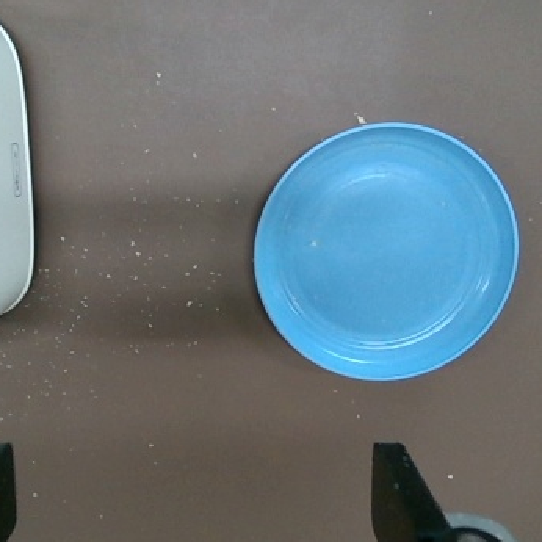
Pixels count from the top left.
Question: Compared to 0.5 m, is the blue plate wider? Write 1 for yes and 0 for no.
Answer: 0

